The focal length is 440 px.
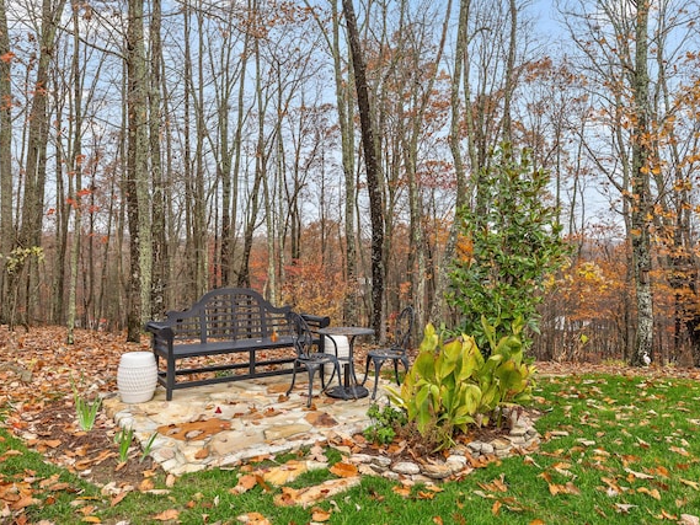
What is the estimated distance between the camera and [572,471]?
2866 mm

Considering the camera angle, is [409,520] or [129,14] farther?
[129,14]

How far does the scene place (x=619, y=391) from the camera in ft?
16.3

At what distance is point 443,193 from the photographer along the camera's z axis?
590 inches

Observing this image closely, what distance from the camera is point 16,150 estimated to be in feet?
48.8

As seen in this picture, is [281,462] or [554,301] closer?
[281,462]

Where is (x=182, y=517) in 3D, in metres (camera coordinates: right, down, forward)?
(-0.89, 1.35, 2.29)

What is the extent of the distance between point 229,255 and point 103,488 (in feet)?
36.1

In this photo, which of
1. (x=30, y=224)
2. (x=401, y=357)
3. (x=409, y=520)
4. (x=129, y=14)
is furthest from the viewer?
(x=30, y=224)

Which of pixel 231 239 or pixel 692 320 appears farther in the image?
pixel 231 239

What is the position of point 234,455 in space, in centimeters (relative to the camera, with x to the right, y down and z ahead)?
(-80, 134, 300)

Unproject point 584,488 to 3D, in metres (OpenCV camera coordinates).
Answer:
(1.41, 1.36, 2.64)

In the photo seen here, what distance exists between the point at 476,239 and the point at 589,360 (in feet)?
50.0

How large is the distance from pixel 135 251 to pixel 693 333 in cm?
1258

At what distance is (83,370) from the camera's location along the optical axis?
5.16 metres

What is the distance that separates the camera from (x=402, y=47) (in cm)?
1028

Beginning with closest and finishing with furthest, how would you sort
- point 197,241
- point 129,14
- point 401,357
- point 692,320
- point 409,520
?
point 409,520, point 401,357, point 129,14, point 692,320, point 197,241

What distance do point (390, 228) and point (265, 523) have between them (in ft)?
40.7

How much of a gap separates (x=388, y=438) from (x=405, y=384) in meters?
0.41

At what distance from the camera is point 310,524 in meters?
2.23

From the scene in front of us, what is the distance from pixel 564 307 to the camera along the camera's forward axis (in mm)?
15401

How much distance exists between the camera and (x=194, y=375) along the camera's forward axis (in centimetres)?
529

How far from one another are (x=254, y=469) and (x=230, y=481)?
21 centimetres
